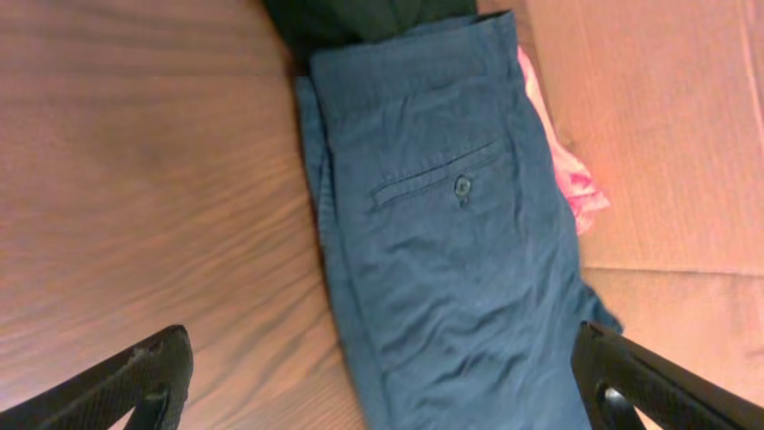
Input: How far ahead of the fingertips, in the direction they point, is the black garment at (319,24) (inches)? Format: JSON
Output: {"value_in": 8.2}
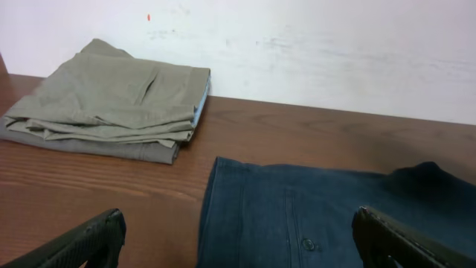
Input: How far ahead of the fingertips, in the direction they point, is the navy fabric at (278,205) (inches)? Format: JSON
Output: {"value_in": 7.0}
